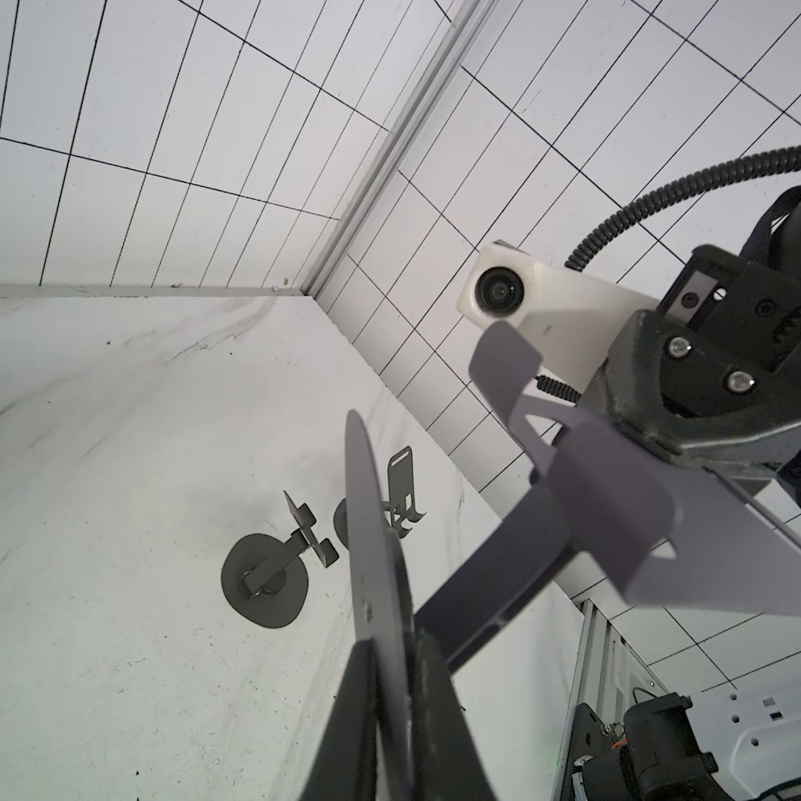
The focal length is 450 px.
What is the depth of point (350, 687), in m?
0.077
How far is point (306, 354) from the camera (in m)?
0.718
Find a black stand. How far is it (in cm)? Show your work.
Location: (263, 571)
Opposite edges: (241, 614), (313, 514)
Size in the image = √((313 - 241)² + (614 - 514)²) = 123 px
True size ≈ 10.2 cm
Distance = focal length × true size / size in the image = 450 × 10.2 / 123 = 37.3 cm
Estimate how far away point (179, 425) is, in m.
0.476
